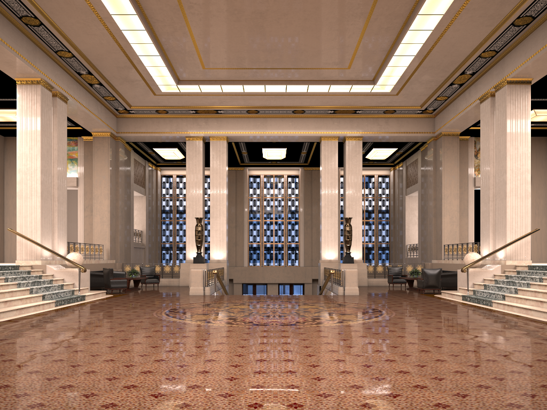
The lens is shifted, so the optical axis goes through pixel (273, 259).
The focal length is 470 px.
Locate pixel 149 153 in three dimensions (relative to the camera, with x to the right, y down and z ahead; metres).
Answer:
(-6.31, -5.37, 23.92)

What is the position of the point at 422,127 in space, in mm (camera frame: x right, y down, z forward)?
(6313, -5571, 19901)

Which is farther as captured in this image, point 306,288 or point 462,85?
point 306,288

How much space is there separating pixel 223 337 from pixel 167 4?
356 inches

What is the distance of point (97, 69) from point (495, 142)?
12.8 m

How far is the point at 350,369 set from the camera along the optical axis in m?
4.86

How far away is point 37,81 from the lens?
535 inches

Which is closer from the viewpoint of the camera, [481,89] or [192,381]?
[192,381]

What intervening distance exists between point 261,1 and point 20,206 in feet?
28.7

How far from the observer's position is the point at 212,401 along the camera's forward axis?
376 cm

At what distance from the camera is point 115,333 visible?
23.6 ft

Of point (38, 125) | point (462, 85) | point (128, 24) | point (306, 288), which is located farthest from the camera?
point (306, 288)

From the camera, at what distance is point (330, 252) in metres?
20.1

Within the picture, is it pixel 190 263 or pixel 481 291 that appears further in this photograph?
pixel 190 263

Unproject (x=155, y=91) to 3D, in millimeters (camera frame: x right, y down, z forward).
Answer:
(-4361, -6175, 17346)

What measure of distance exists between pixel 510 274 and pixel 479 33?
21.9 ft

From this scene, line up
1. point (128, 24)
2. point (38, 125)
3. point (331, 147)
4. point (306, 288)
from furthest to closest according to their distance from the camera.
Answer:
point (306, 288), point (331, 147), point (38, 125), point (128, 24)

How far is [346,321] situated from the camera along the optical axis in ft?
28.2

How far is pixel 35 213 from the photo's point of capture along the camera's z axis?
13.6 metres

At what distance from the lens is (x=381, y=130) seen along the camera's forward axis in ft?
65.3

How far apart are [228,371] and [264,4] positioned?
10.1 meters

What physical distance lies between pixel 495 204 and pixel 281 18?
8266 millimetres

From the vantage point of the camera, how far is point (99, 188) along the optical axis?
19360 millimetres
